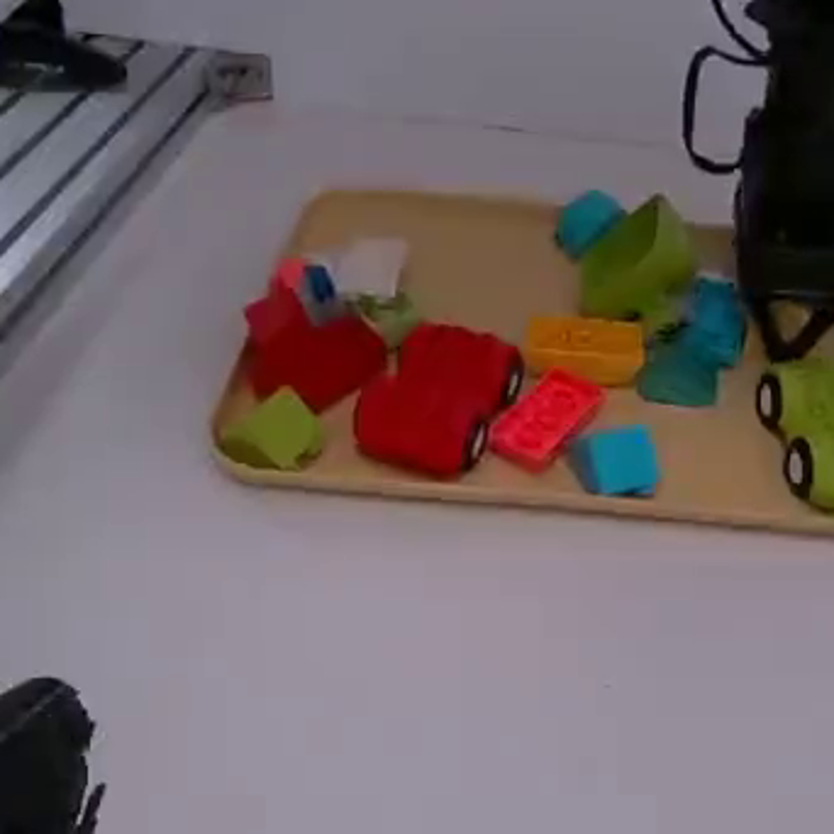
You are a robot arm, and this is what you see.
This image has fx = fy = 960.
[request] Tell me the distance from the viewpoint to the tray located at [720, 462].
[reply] Around 19.1 in
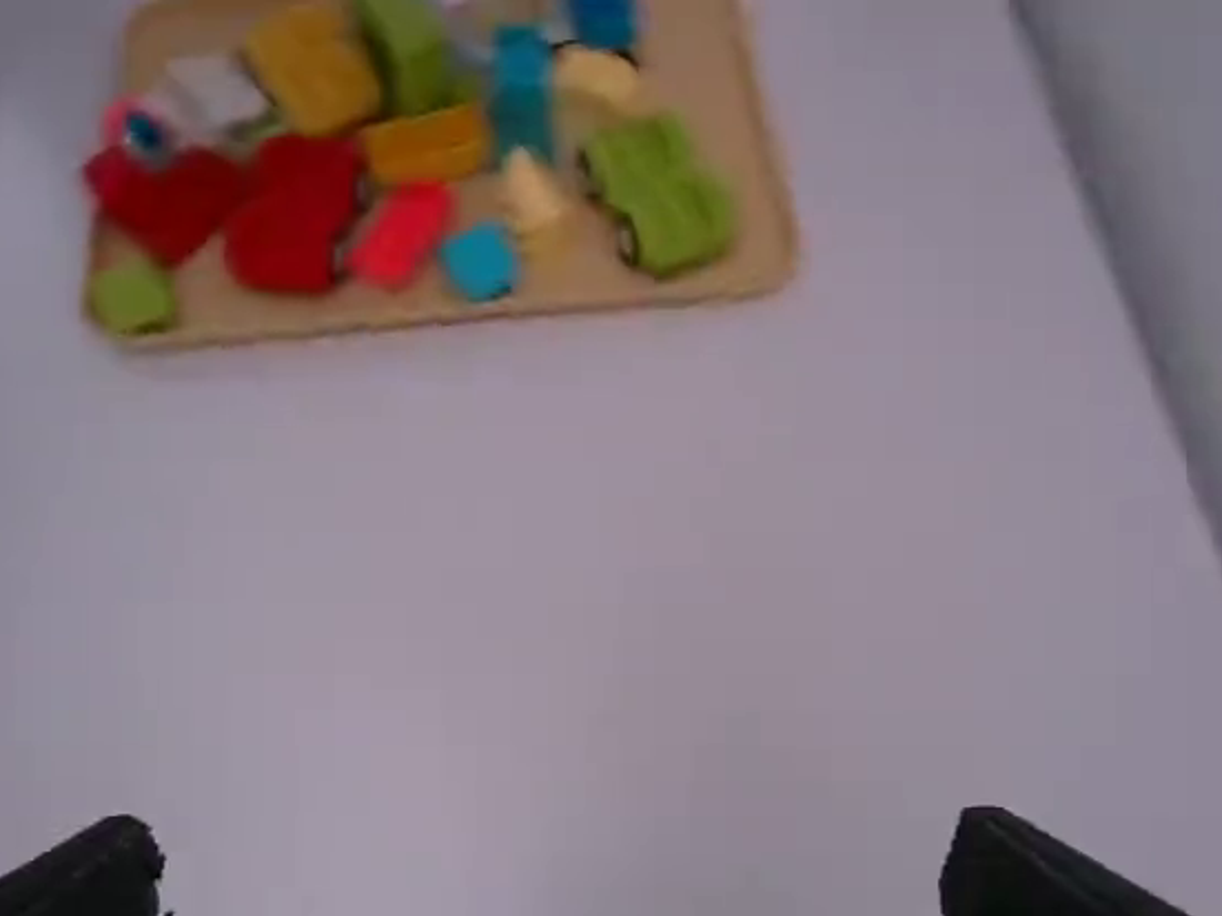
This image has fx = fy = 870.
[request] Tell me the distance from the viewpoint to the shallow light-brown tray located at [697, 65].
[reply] Around 20.5 in
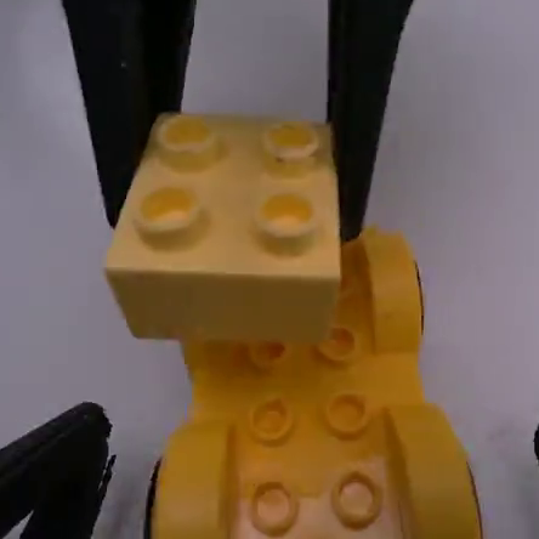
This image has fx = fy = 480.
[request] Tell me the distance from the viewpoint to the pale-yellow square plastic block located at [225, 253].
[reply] Around 2.6 in
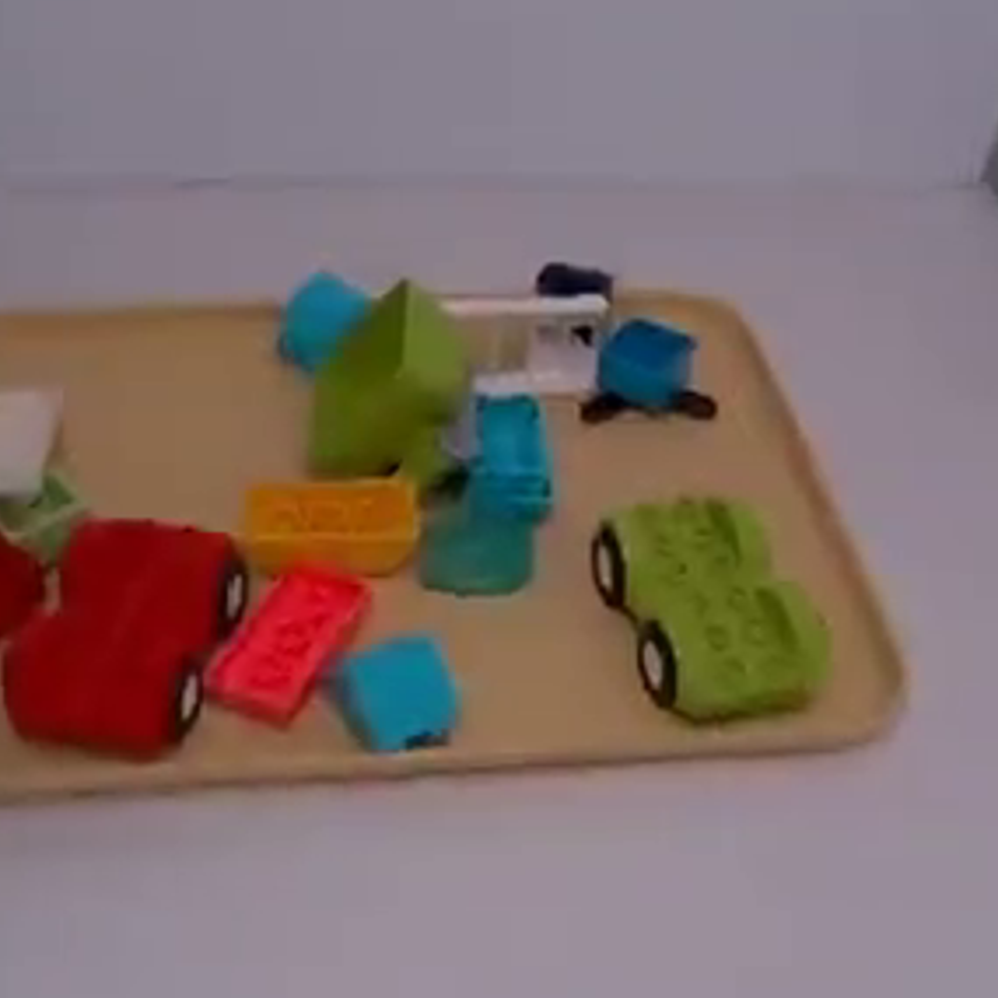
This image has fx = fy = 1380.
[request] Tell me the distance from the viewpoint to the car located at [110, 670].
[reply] Around 17.5 in
